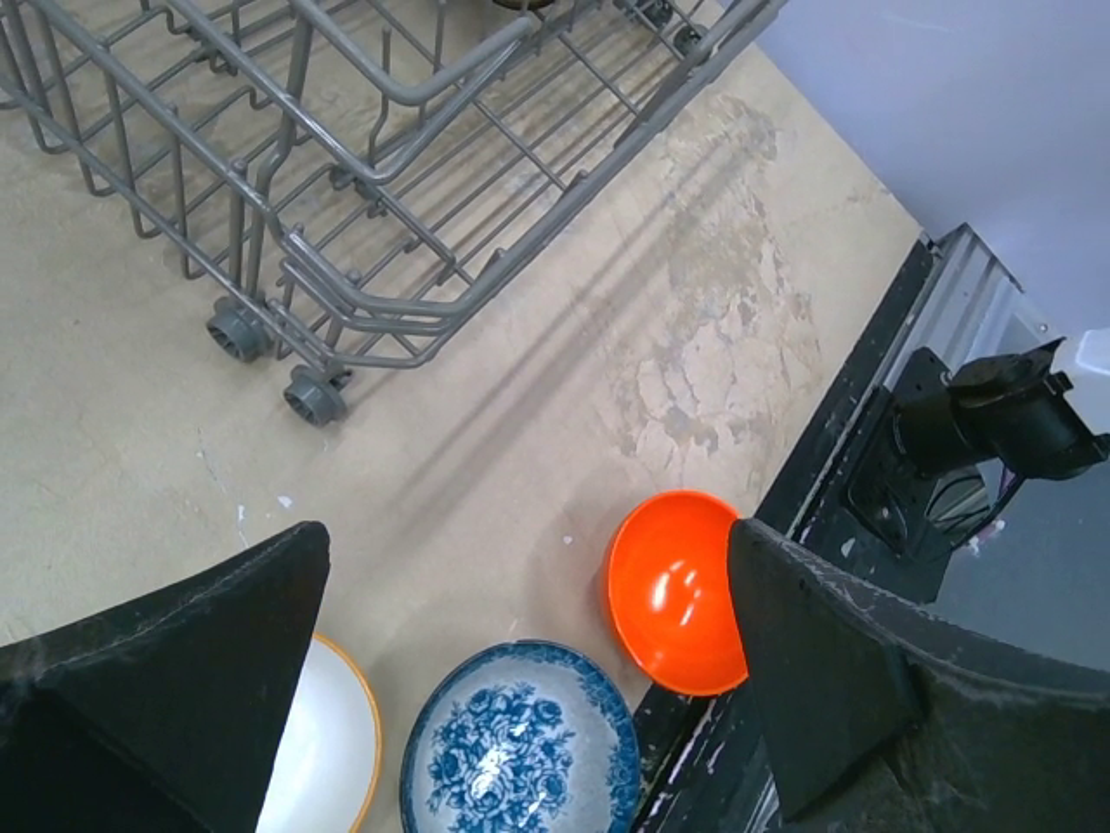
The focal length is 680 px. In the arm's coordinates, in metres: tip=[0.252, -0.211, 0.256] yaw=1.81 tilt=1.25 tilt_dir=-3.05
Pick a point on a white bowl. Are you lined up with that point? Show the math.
White bowl: at (330, 754)
Spot straight below the gripper: (364, 628)
Offset right in the picture ≈ -0.013 m
Offset up in the picture ≈ -0.058 m
Picture right, in the arm's axes = (cos(yaw), sin(yaw)) = (cos(1.81), sin(1.81)) = (-0.237, 0.972)
Picture up, in the arm's axes = (-sin(yaw), cos(yaw)) = (-0.972, -0.237)
Move = offset right * picture right + offset up * picture up = -0.013 * (-0.237, 0.972) + (-0.058) * (-0.972, -0.237) = (0.059, 0.001) m
Target = tip + move = (0.252, -0.211) + (0.059, 0.001) = (0.311, -0.210) m
Length of the move = sqrt(0.059^2 + 0.001^2) = 0.059 m
Lined up (within 0.02 m)? 0.059 >= 0.02, so no
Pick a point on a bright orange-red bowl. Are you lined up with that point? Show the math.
Bright orange-red bowl: at (668, 599)
Spot straight below the gripper: (364, 628)
Offset right in the picture ≈ 0.174 m
Offset up in the picture ≈ 0.021 m
Picture right, in the arm's axes = (cos(yaw), sin(yaw)) = (cos(1.81), sin(1.81)) = (-0.237, 0.972)
Picture up, in the arm's axes = (-sin(yaw), cos(yaw)) = (-0.972, -0.237)
Move = offset right * picture right + offset up * picture up = 0.174 * (-0.237, 0.972) + 0.021 * (-0.972, -0.237) = (-0.062, 0.164) m
Target = tip + move = (0.252, -0.211) + (-0.062, 0.164) = (0.190, -0.047) m
Length of the move = sqrt((-0.062)^2 + 0.164^2) = 0.175 m
Lined up (within 0.02 m)? 0.175 >= 0.02, so no
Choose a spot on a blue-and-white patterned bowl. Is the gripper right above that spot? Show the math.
Blue-and-white patterned bowl: at (522, 745)
Spot straight below the gripper: (364, 628)
Offset right in the picture ≈ 0.088 m
Offset up in the picture ≈ -0.057 m
Picture right, in the arm's axes = (cos(yaw), sin(yaw)) = (cos(1.81), sin(1.81)) = (-0.237, 0.972)
Picture up, in the arm's axes = (-sin(yaw), cos(yaw)) = (-0.972, -0.237)
Move = offset right * picture right + offset up * picture up = 0.088 * (-0.237, 0.972) + (-0.057) * (-0.972, -0.237) = (0.035, 0.099) m
Target = tip + move = (0.252, -0.211) + (0.035, 0.099) = (0.287, -0.112) m
Length of the move = sqrt(0.035^2 + 0.099^2) = 0.105 m
Lined up (within 0.02 m)? 0.105 >= 0.02, so no
